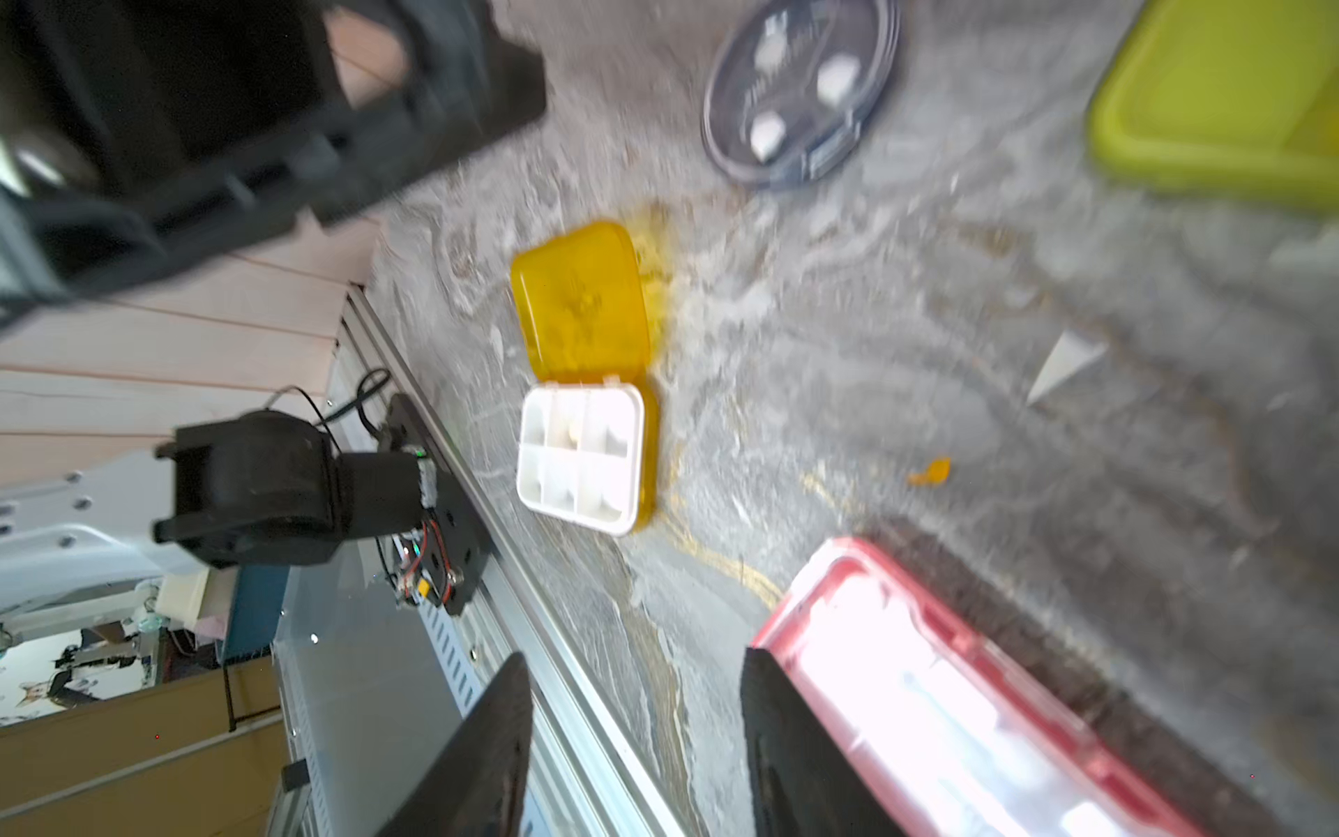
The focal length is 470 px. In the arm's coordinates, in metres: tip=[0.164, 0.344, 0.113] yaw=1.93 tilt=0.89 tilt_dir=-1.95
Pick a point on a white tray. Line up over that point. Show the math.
White tray: at (583, 425)
Spot straight below the gripper: (814, 592)
Gap right in the image ≈ -0.119 m
Gap up in the image ≈ 0.056 m
Image right, in the arm's axes = (cos(yaw), sin(yaw)) = (cos(1.93), sin(1.93)) = (-0.352, 0.936)
Image up, in the arm's axes = (-sin(yaw), cos(yaw)) = (-0.936, -0.352)
Move = gap right × image right + gap up × image up = -0.119 × (-0.352, 0.936) + 0.056 × (-0.936, -0.352) = (-0.011, -0.131) m
Target = tip + move = (0.164, 0.344) + (-0.011, -0.131) = (0.153, 0.213) m
Length of the move = √((-0.011)² + (-0.131)²) = 0.131 m
Already lined up (within 0.02 m)? 0.131 ≥ 0.02, so no
